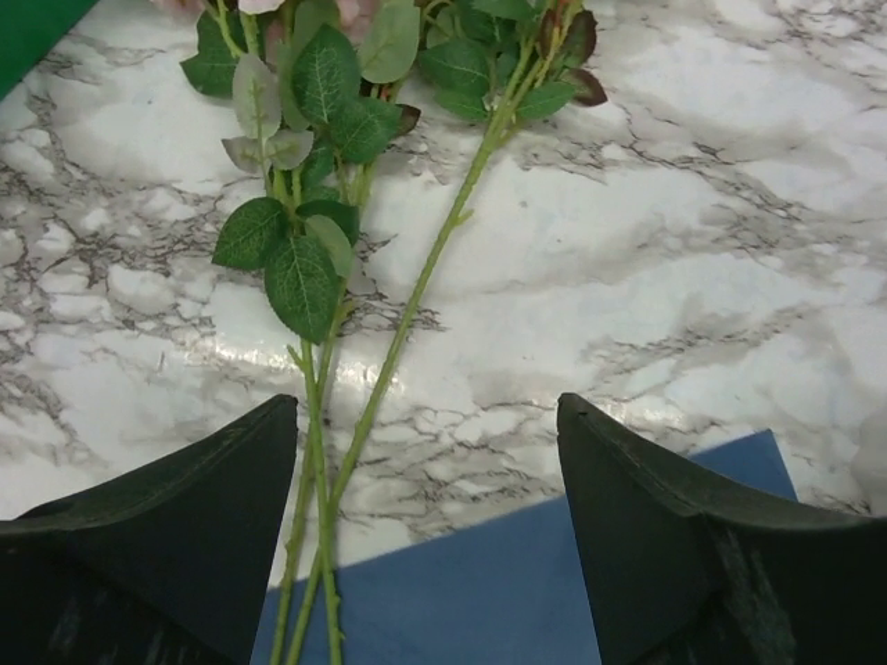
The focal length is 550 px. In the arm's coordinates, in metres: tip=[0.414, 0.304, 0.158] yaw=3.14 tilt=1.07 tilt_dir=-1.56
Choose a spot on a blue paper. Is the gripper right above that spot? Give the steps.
Blue paper: pixel (488, 595)
Where the gripper would land: (442, 424)
Gap right in the image ≈ 0.021 m
Gap up in the image ≈ -0.085 m
Image right, in the arm's axes = (cos(yaw), sin(yaw)) = (cos(3.14), sin(3.14)) = (-1.000, 0.002)
Image up, in the arm's axes = (-sin(yaw), cos(yaw)) = (-0.002, -1.000)
Move = gap right × image right + gap up × image up = 0.021 × (-1.000, 0.002) + (-0.085) × (-0.002, -1.000) = (-0.021, 0.085) m
Goal = tip + move = (0.414, 0.304) + (-0.021, 0.085) = (0.393, 0.389) m
Distance to move = √((-0.021)² + 0.085²) = 0.088 m
Lined up (within 0.02 m)? 0.088 ≥ 0.02, so no
